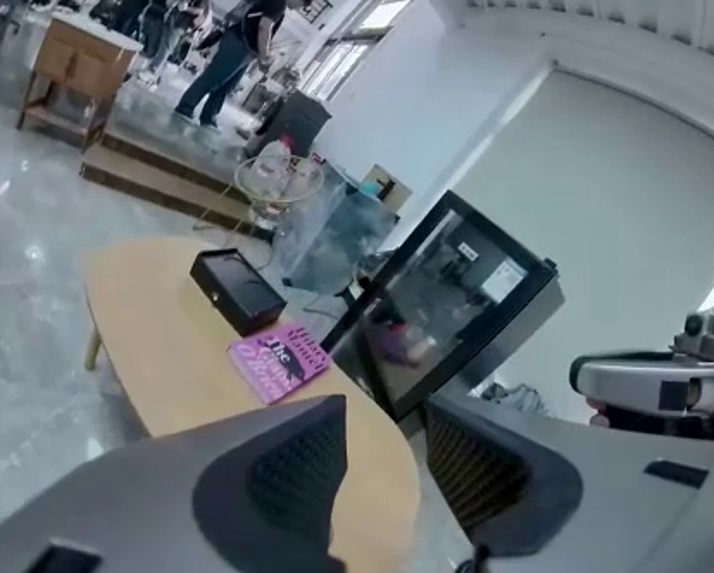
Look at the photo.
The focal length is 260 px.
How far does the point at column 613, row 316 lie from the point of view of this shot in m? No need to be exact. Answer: 1.0 metres.
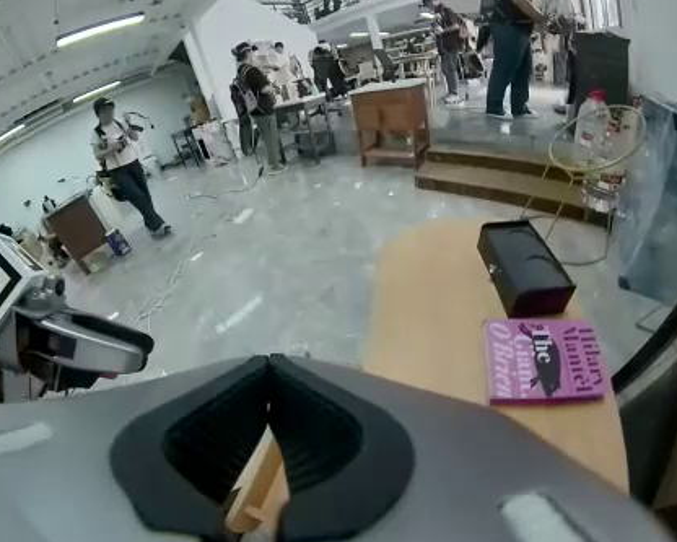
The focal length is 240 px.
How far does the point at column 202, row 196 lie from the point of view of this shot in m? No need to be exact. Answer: 2.7 metres.
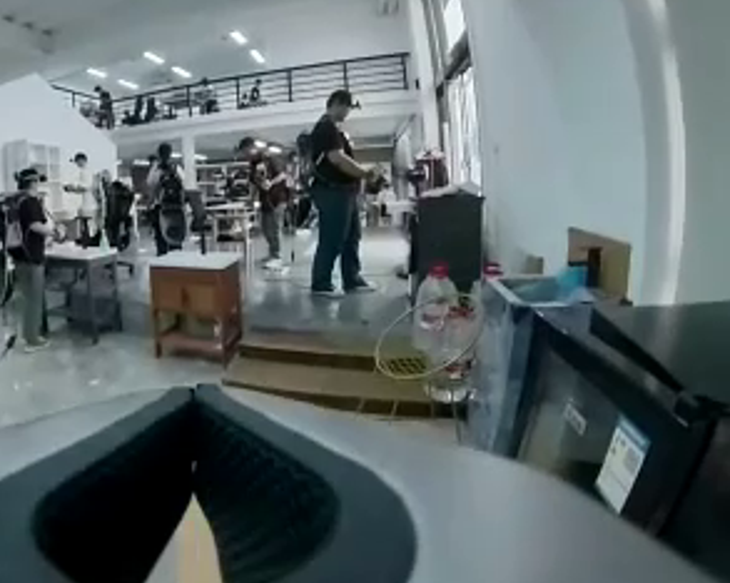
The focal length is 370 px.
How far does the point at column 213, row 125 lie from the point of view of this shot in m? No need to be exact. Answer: 4.7 metres.
